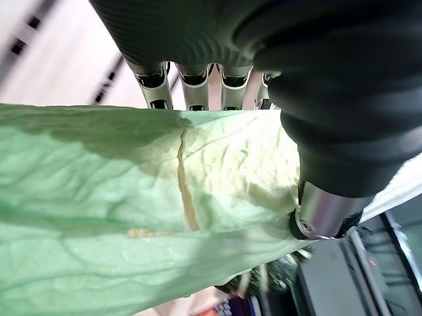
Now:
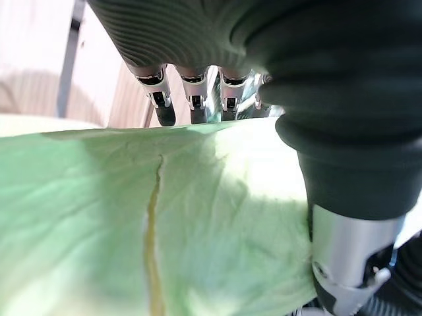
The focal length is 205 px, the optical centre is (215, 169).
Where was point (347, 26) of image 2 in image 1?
on the gripper
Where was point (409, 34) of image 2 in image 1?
on the gripper
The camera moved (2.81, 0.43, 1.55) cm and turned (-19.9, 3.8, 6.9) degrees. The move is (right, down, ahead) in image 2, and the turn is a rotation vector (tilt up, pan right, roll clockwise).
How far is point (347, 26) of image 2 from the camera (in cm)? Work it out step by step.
Same point in image 1: it moves with the camera, so can't triangulate
Depth by eye ≈ 4.4 cm
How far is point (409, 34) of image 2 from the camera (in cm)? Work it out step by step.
Same point in image 1: it moves with the camera, so can't triangulate
Depth by eye ≈ 4.2 cm
